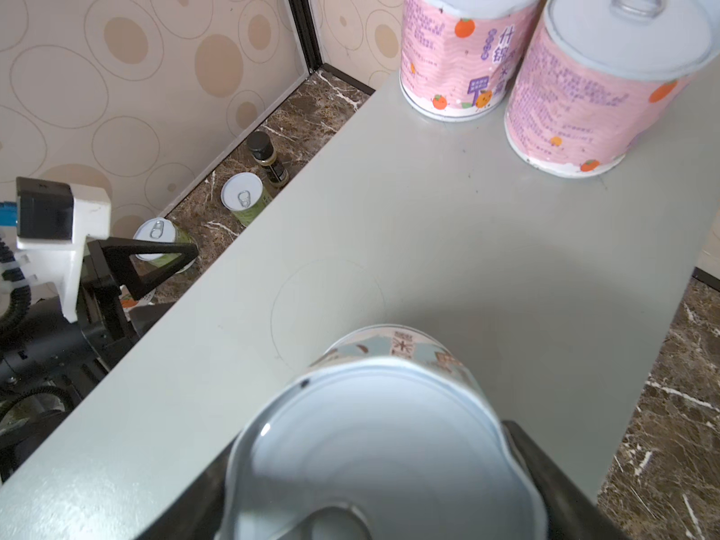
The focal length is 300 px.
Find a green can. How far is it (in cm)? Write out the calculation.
Position in the image: (245, 195)
Edge pixels: (230, 210), (261, 180)
Apparent size = √((261 − 230)² + (210 − 180)²) = 43 px
Actual size ≈ 7.2 cm
Depth = focal length × actual size ÷ apparent size = 300 × 7.2 ÷ 43 = 50.2 cm
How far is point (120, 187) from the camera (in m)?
0.566
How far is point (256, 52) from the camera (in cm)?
64.6
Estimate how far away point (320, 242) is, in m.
0.173
